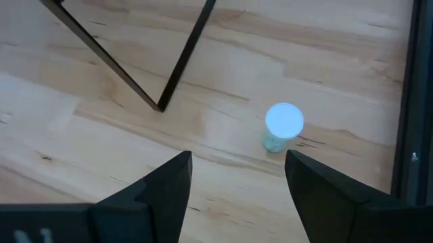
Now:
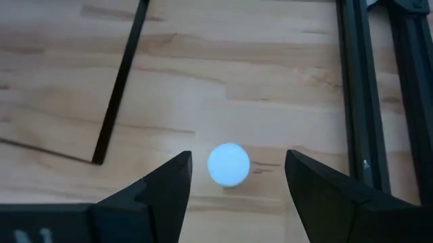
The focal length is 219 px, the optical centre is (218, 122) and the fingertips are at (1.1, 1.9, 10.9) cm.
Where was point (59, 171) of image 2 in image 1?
[128, 111]
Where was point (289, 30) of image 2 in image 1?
[356, 22]
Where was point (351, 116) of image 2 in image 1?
[406, 111]
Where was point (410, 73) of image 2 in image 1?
out of view
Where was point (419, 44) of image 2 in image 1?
out of view
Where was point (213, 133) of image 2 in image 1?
[265, 103]
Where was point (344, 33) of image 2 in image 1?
[417, 31]
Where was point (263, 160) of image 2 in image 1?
[308, 136]
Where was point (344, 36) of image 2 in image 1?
[416, 33]
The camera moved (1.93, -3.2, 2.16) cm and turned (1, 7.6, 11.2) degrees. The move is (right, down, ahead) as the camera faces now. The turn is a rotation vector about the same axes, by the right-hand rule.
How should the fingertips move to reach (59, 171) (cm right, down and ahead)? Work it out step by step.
In image 1: (128, 111)
Lens distortion: small
Corrected for the turn = (128, 111) rotated by (-1, -7.6, -11.2) degrees = (92, 136)
Parallax in y = 136 - 171 = -35 px
Pixels from centre = 136 - 122 = 14 px
Depth = (focal length × move down - pixels from centre × move ahead) / parallax = (219 × (-3.2) - 14 × 2.16) / (-35) = (-700.8 - 30.24) / (-35) = -731.04 / (-35) = 20.9 cm
Right of the camera ≈ -15.5 cm
Down from the camera ≈ 4.8 cm
From the fingertips = (right, down, depth) - fingertips = (-15.5, 4.8, 20.9) - (1.1, 1.9, 10.9) = (-16.6, 2.9, 10.0) cm
Is that point where the fingertips would close? no
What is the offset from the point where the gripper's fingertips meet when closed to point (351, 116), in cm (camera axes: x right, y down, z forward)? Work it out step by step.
In image 1: (406, 111)
Lens distortion: small
Corrected for the turn = (406, 111) rotated by (-1, -7.6, -11.2) degrees = (356, 85)
Parallax in y = 85 - 116 = -31 px
Pixels from centre = 85 - 122 = -37 px
Depth = (focal length × move down - pixels from centre × move ahead) / parallax = (219 × (-3.2) - (-37) × 2.16) / (-31) = (-700.8 - (-79.92)) / (-31) = -620.88 / (-31) = 20.0 cm
Right of the camera ≈ 12.3 cm
Down from the camera ≈ -0.6 cm
From the fingertips = (right, down, depth) - fingertips = (12.3, -0.6, 20.0) - (1.1, 1.9, 10.9) = (11.2, -2.5, 9.1) cm
Is that point where the fingertips would close? no
